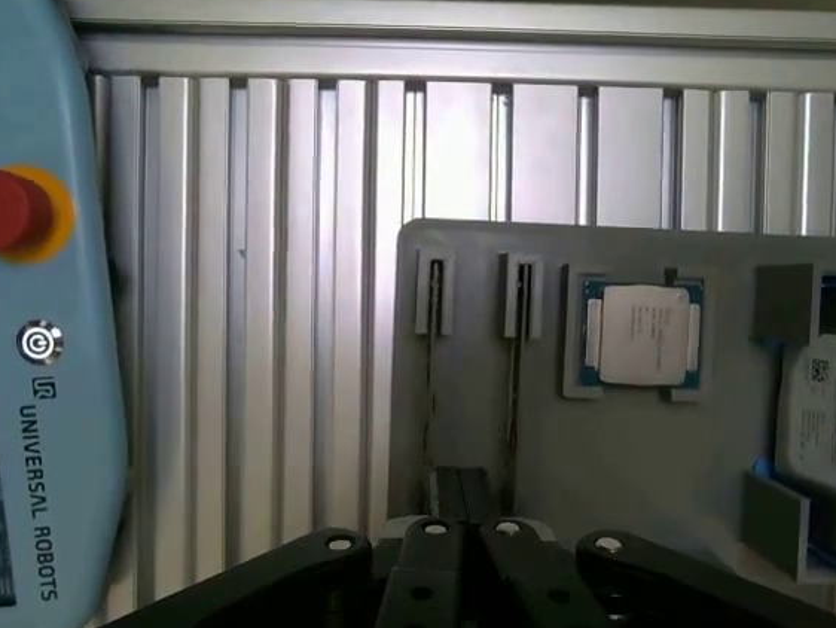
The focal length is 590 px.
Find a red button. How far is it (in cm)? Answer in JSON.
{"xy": [0, 209], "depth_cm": 20.2}
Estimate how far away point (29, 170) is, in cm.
21.8
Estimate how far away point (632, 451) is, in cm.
26.2
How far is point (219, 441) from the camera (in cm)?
26.5
